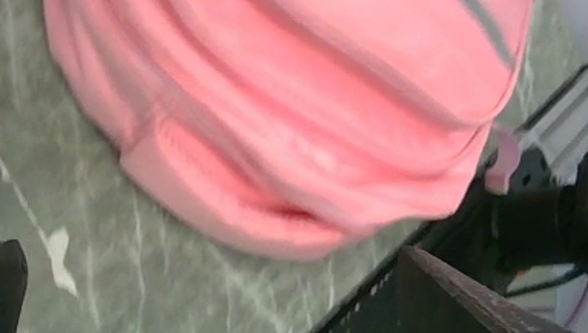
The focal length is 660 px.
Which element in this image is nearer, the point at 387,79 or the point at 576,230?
the point at 387,79

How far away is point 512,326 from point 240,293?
297 millimetres

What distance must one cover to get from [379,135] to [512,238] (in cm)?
21.7

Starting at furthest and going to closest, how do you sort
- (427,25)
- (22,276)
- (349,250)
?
(349,250)
(427,25)
(22,276)

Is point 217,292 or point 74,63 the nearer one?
point 74,63

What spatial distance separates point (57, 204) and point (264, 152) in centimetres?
10.7

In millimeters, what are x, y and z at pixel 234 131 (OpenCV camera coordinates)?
(-28, -16, 307)

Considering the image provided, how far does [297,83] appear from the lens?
0.333m

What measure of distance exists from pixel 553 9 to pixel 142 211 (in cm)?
53.4

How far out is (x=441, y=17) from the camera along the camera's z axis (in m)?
0.346

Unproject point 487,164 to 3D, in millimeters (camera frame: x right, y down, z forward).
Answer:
(158, -1, 561)

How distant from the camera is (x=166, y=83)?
300mm

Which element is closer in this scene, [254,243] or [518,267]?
[254,243]

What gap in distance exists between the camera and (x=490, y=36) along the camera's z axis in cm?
37.8

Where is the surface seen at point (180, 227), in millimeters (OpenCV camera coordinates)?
(-64, 34, 366)

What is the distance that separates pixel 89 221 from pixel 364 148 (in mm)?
149

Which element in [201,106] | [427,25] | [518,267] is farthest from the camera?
[518,267]

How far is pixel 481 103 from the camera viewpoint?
1.246ft

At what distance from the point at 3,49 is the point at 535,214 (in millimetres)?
390

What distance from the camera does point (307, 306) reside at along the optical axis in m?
0.417

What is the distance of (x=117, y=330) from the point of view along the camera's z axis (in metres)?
0.330

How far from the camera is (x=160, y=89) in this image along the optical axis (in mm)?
300

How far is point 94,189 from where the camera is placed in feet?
1.101
